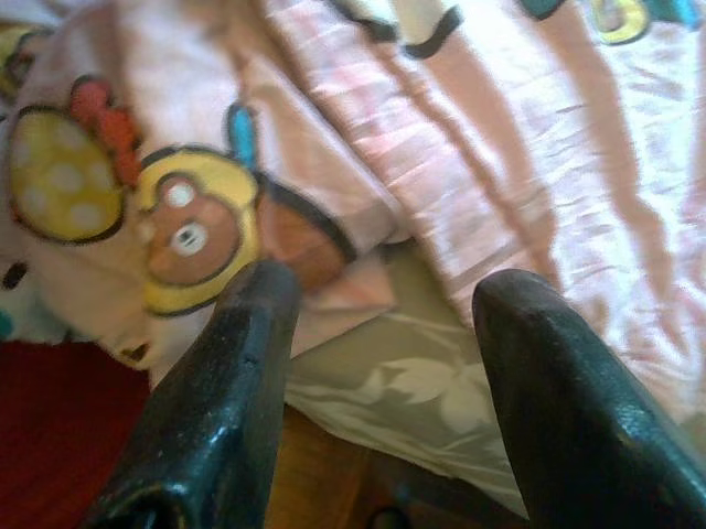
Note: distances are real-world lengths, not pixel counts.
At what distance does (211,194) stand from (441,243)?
0.410 feet

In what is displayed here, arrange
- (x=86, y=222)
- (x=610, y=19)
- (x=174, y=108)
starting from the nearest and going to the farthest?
(x=174, y=108) < (x=86, y=222) < (x=610, y=19)

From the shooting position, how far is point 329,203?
22.7 centimetres

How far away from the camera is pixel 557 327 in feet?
0.231

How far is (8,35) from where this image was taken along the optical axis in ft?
0.787

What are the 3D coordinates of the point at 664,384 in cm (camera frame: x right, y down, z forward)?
(18.0, 6.9, 25.3)

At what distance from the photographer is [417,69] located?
0.821ft

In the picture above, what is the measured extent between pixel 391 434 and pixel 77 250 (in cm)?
27.0

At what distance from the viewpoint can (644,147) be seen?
0.957 feet

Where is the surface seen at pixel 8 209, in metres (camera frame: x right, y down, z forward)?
(-0.192, -0.031, 0.244)

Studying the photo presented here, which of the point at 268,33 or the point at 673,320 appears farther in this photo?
the point at 673,320

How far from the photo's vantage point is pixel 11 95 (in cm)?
23.9

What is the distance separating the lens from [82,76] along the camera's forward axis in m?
0.213

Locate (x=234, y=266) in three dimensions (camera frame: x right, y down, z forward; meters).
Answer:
(-0.058, 0.001, 0.213)

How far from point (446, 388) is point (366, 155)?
0.531 feet

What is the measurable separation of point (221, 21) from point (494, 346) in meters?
0.210

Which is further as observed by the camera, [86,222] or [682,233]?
[682,233]

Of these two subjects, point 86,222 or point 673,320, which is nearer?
point 86,222

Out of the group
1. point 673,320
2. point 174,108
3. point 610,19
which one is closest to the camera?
point 174,108

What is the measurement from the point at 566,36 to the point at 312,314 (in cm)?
25.5

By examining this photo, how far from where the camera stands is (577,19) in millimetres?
300

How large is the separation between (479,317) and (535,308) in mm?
25

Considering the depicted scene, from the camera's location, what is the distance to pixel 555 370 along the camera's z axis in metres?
0.065
